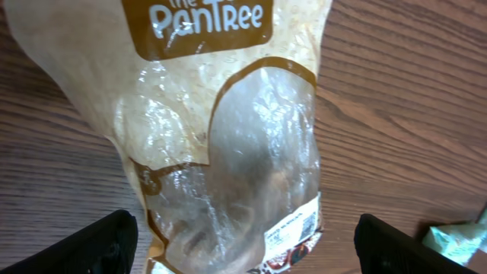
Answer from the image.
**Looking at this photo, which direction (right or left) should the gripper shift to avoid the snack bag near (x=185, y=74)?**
right

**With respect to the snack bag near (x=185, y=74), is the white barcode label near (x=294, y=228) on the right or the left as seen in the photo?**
right

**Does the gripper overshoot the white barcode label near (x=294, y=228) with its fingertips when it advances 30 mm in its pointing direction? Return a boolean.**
false

